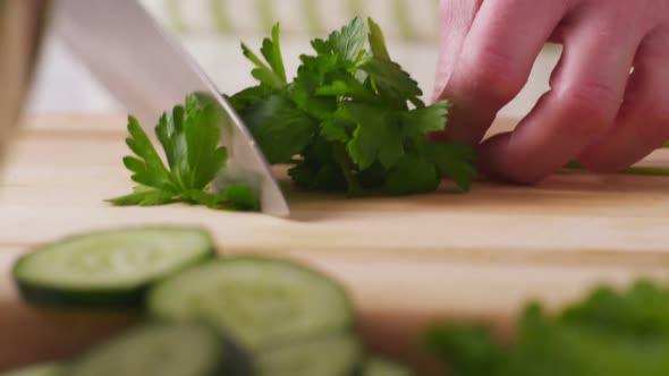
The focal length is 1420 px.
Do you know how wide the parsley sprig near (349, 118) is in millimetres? About 57 mm.
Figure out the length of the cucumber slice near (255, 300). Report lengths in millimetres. About 47 mm, I think.
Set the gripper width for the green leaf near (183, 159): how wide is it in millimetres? Probably around 41 mm.
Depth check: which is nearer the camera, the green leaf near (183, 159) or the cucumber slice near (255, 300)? Looks like the cucumber slice.
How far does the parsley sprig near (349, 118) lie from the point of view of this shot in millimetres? About 462 mm from the camera.
